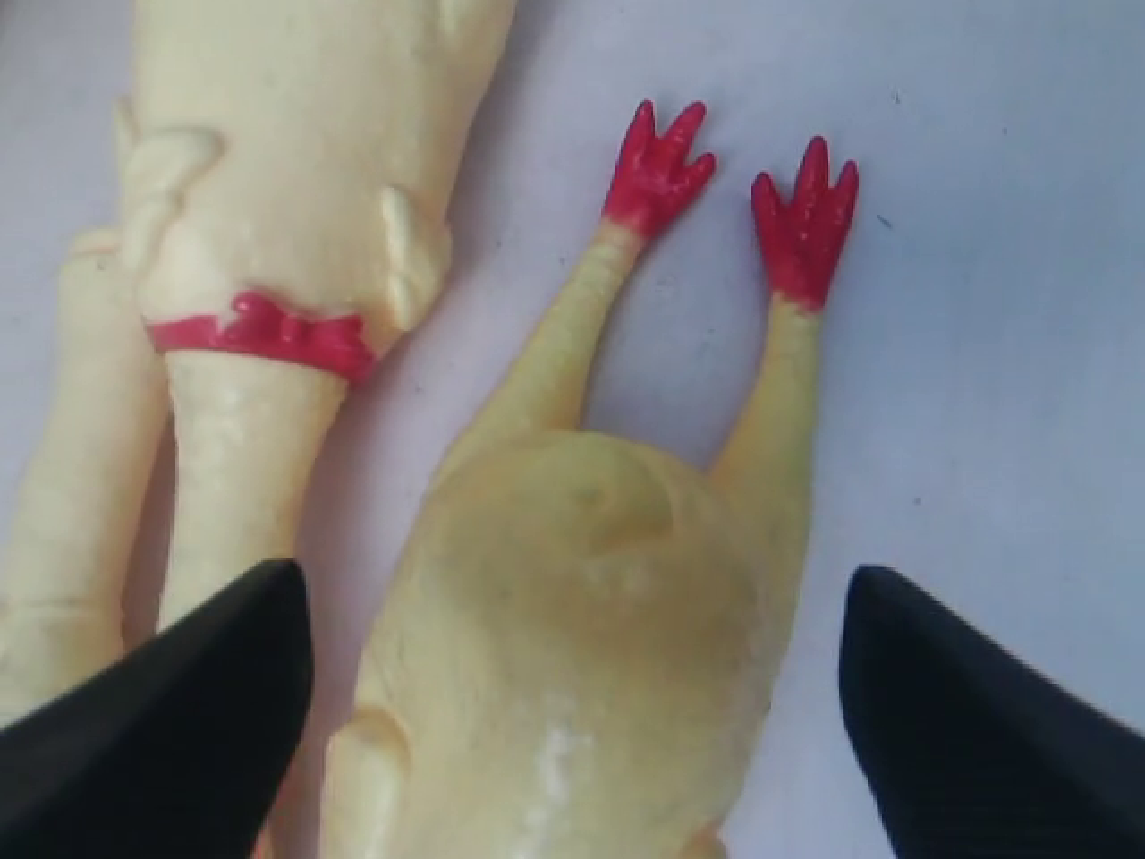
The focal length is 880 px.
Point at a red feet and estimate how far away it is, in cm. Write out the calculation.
Position in the image: (805, 231)
Edges: (752, 203), (847, 235)
Size in pixels = sqrt((847 - 752)^2 + (235 - 203)^2) = 100 px
True size ≈ 2.6 cm
Distance from the camera = focal length * true size / size in pixels = 880 * 2.6 / 100 = 22.9 cm
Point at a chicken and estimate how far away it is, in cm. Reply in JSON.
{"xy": [582, 630], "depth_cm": 14.2}
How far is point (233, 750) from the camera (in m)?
0.096
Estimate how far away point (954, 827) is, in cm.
8.9
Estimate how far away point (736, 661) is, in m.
0.154
